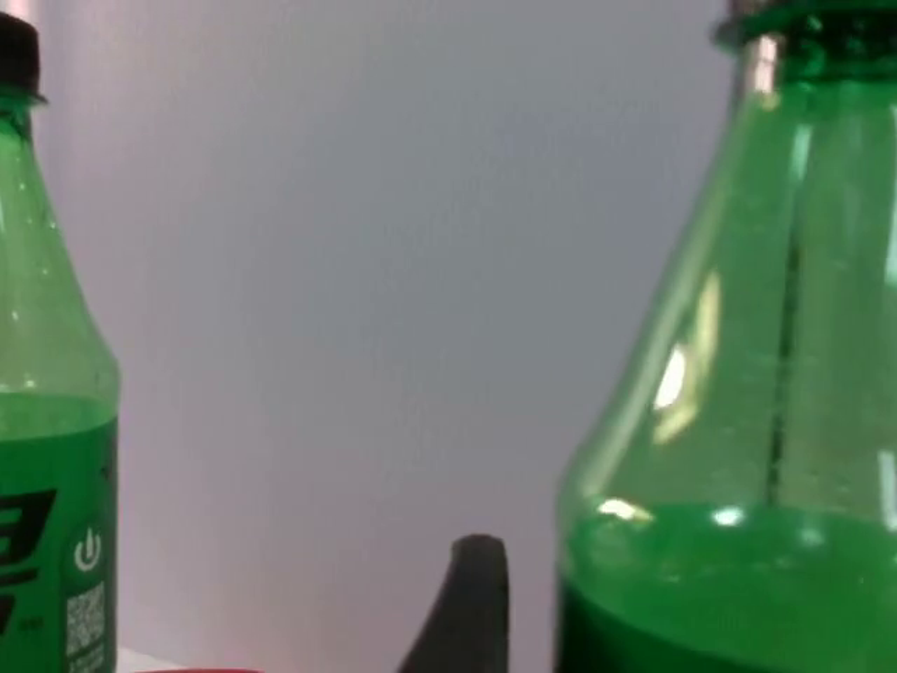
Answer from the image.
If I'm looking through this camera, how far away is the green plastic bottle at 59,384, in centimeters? Estimated at 18.0 cm.
